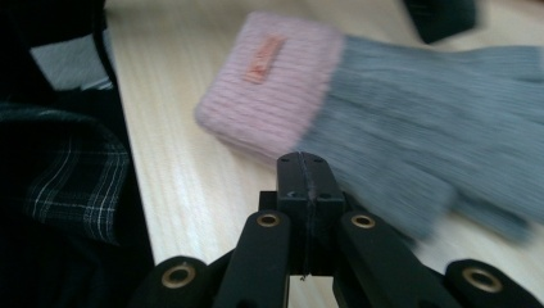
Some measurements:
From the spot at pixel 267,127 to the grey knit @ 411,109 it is 7.2 centimetres.
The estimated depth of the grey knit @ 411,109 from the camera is 13.8 centimetres.
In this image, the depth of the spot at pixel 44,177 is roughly 22.4 centimetres.
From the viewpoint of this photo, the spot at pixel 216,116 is 13.2 centimetres away.
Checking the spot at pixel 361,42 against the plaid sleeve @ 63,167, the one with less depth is the spot at pixel 361,42.
